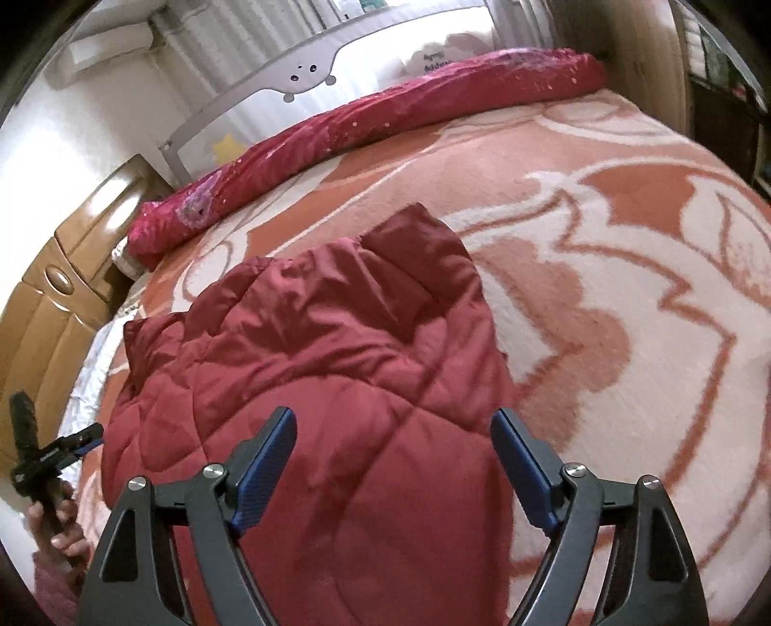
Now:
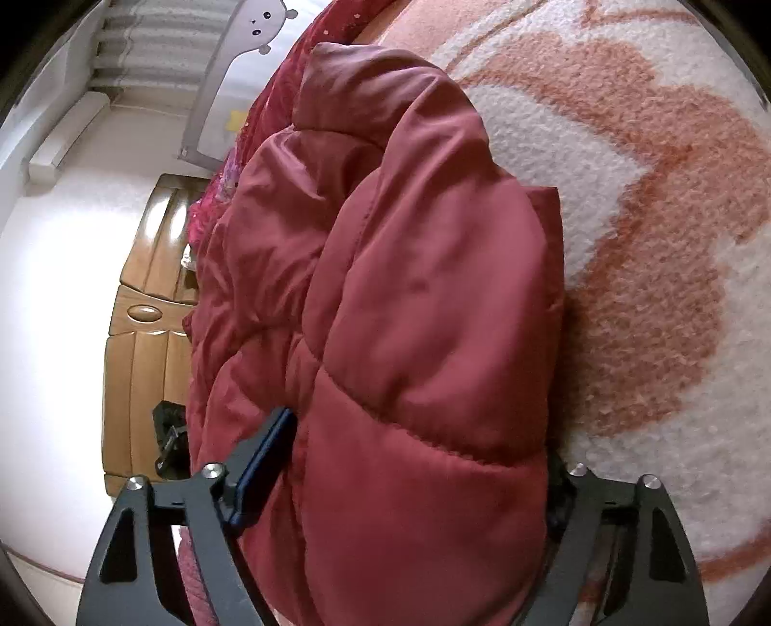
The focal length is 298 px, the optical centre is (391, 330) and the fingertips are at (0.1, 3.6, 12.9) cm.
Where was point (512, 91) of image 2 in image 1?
[494, 280]
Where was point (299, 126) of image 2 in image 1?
[380, 254]
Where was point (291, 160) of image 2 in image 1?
[365, 275]
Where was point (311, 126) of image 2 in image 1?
[393, 261]
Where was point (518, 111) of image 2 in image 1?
[493, 296]
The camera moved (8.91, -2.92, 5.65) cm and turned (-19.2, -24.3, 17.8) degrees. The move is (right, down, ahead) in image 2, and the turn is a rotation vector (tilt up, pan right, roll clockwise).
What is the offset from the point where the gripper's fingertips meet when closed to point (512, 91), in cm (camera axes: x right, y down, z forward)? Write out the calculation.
In image 1: (494, 280)
Lens distortion: too large to triangulate
Depth by eye ≈ 11.3 cm
Right of the camera ≈ 6.6 cm
Down from the camera ≈ -13.1 cm
Offset = (right, down, depth) - fingertips = (6.6, -13.1, 11.3) - (0.1, 3.6, 12.9) = (6.5, -16.7, -1.6) cm
If I closed now, would that point be between the fingertips? no
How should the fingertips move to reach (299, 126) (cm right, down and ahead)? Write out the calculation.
In image 1: (380, 254)
Lens distortion: too large to triangulate
Depth by eye ≈ 11.6 cm
Right of the camera ≈ -4.6 cm
Down from the camera ≈ -10.0 cm
Offset = (right, down, depth) - fingertips = (-4.6, -10.0, 11.6) - (0.1, 3.6, 12.9) = (-4.7, -13.6, -1.3) cm
If I closed now, would that point be between the fingertips? no
